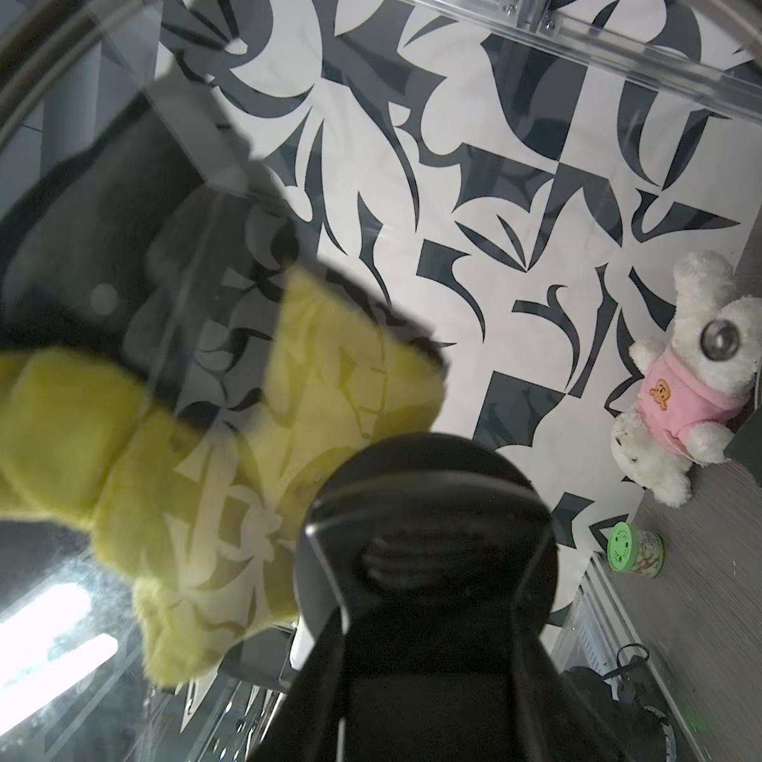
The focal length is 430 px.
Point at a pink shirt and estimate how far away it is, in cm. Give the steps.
Pixel: (675, 403)
Opposite edges: (661, 445), (699, 381)
Size in pixels = sqrt((699 - 661)^2 + (445 - 381)^2) = 74 px
Physical size ≈ 9.3 cm
Depth = focal length * physical size / size in pixels = 430 * 9.3 / 74 = 54.0 cm
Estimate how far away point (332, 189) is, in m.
0.685
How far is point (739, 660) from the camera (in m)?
0.453
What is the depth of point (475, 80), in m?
0.648
